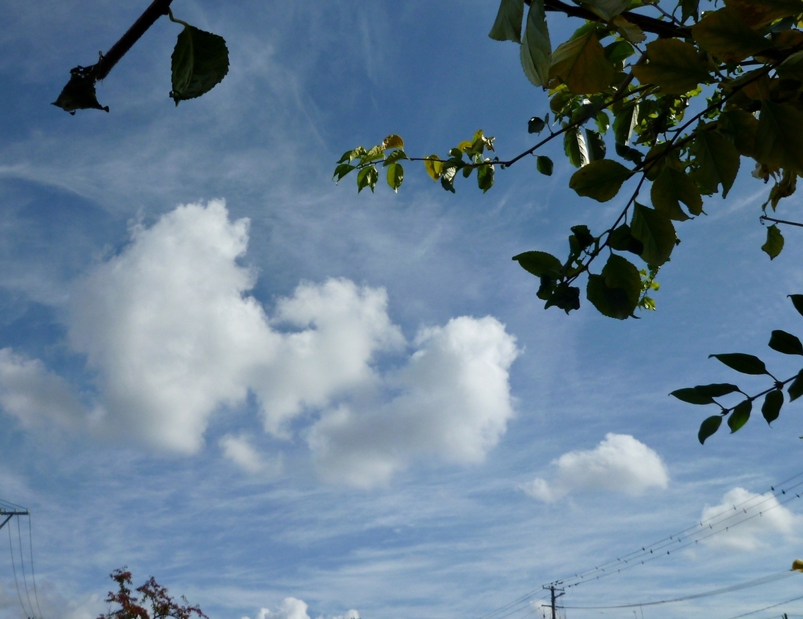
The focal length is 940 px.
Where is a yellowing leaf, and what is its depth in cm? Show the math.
Position in the image: (673, 67)
Edge pixels: (634, 65), (710, 73)
Apparent size = √((710 - 634)² + (73 - 65)²) = 76 px
Actual size ≈ 7.8 cm
Depth = focal length × actual size / apparent size = 940 × 7.8 / 76 = 96.5 cm
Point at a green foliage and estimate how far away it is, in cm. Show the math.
Position in the image: (197, 61)
Edge pixels: (190, 98), (203, 31)
Apparent size = √((203 - 190)² + (98 - 31)²) = 68 px
Actual size ≈ 5.0 cm
Depth = focal length × actual size / apparent size = 940 × 5.0 / 68 = 69.1 cm
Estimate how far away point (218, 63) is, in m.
0.689
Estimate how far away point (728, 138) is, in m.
1.068
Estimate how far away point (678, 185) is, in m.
1.092
